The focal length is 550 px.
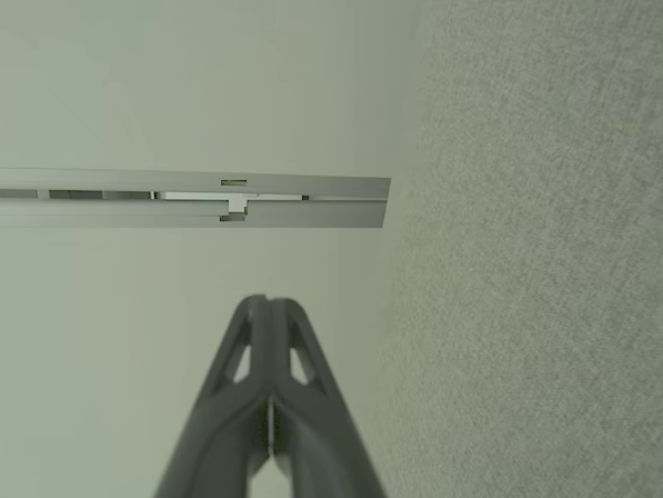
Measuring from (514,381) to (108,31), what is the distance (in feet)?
1.558

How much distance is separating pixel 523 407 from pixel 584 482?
42 mm

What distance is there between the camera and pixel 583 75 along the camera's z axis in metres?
0.212

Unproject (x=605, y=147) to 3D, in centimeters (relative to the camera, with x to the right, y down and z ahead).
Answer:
(9.1, -3.4, 20.0)

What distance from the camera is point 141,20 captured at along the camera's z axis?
51.1 centimetres

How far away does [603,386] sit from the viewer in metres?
0.198

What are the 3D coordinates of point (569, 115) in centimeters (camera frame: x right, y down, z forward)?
(8.8, -5.0, 22.0)

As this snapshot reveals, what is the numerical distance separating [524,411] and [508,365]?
2.2 centimetres

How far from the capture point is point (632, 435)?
185mm

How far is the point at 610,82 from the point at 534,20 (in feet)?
0.191

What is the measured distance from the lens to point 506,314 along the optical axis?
25.8cm

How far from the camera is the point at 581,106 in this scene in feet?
0.698

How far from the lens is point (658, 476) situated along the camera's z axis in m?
0.176

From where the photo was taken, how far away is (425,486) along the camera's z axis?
34.4cm

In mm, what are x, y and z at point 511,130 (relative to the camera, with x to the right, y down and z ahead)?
(78, -52, 257)

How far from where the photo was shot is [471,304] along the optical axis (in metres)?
0.290
